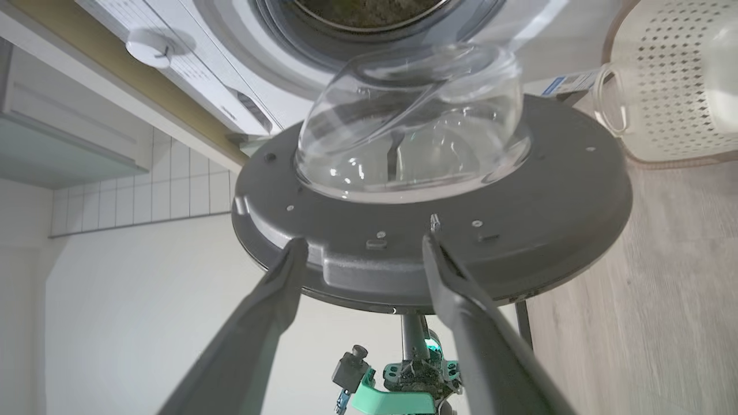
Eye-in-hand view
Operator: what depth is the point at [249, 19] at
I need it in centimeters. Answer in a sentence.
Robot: The distance between the lens and the point at [249, 19] is 34.8 centimeters.
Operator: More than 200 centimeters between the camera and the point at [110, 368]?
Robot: no
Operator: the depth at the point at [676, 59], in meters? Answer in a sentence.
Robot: The depth of the point at [676, 59] is 0.372 meters.
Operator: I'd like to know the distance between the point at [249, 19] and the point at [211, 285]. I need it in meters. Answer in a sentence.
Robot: The real-world distance between the point at [249, 19] and the point at [211, 285] is approximately 0.977 meters.
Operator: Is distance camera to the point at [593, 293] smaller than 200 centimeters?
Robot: yes
